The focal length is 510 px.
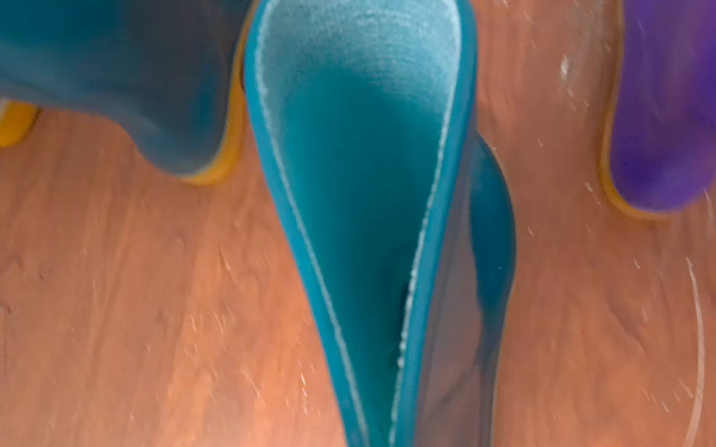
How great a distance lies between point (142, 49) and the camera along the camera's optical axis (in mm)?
272

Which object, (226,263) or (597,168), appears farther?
(226,263)

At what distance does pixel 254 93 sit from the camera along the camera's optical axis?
0.10m

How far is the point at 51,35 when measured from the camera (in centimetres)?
22.4

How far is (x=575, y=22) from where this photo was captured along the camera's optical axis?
350 millimetres

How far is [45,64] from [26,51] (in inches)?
0.45

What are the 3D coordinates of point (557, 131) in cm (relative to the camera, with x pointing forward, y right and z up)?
(33.7, 13.5, 5.8)

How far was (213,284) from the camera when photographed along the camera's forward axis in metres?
0.37

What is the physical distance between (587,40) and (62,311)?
419mm

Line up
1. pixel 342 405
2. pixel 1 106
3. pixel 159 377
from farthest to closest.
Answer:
pixel 1 106 → pixel 159 377 → pixel 342 405

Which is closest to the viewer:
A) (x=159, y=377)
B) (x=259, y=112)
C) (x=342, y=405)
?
(x=342, y=405)

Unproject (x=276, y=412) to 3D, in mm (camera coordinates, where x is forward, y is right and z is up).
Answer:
(340, -54, -119)

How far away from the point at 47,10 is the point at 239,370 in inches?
8.83

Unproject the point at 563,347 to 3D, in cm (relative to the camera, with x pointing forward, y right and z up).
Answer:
(31.0, 13.1, -7.4)

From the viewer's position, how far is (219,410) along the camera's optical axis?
34.9cm

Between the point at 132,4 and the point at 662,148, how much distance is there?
0.27 metres

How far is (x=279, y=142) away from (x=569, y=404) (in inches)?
10.92

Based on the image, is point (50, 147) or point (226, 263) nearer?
point (226, 263)

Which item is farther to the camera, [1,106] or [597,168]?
[1,106]

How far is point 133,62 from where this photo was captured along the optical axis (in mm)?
268

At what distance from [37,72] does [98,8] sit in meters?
0.04

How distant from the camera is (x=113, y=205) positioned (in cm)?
40.2

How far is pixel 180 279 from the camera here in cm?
37.7
